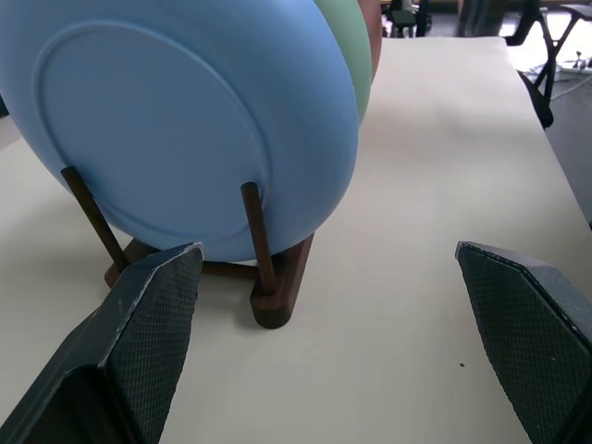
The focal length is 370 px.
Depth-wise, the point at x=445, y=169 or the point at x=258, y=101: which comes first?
the point at x=258, y=101
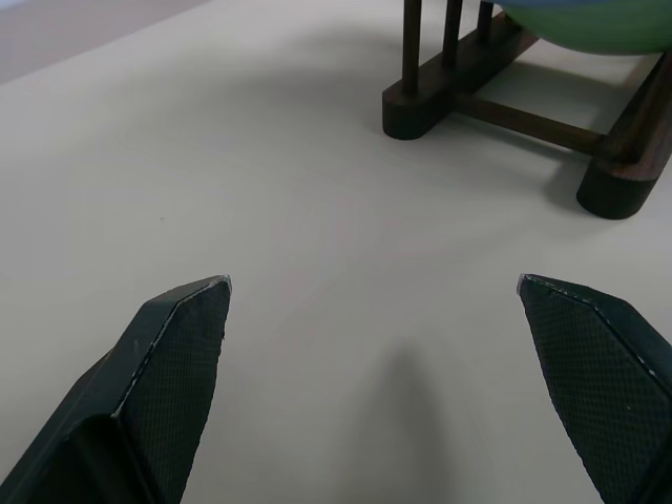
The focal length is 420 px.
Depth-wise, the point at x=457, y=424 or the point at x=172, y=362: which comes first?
the point at x=172, y=362
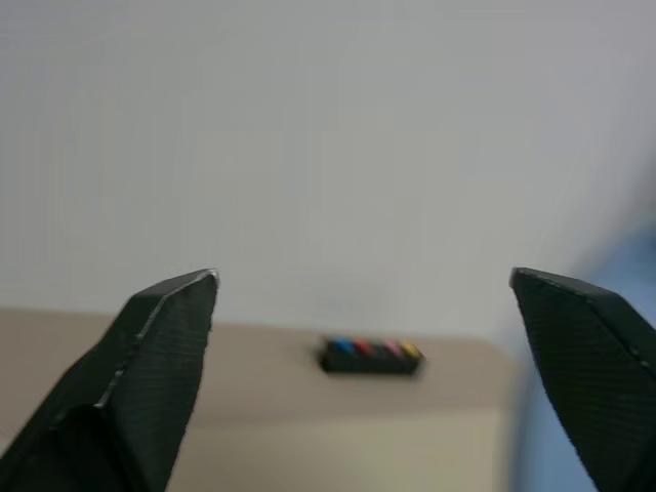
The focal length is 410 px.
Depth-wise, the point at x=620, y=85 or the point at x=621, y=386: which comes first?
the point at x=621, y=386
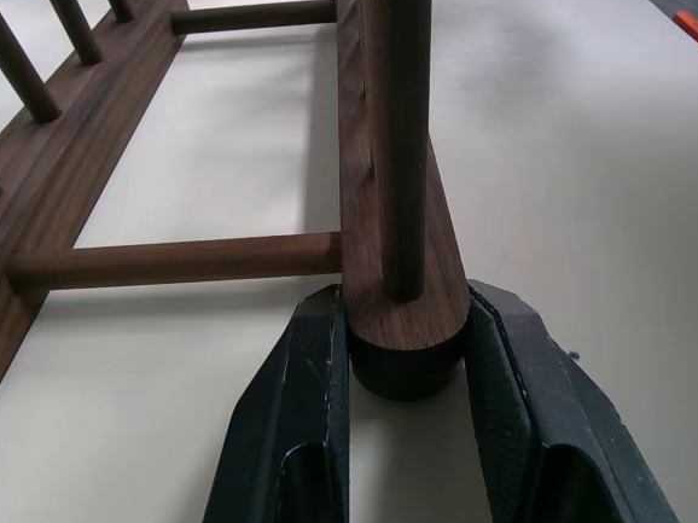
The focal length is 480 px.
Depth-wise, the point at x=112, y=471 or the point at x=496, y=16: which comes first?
the point at x=112, y=471
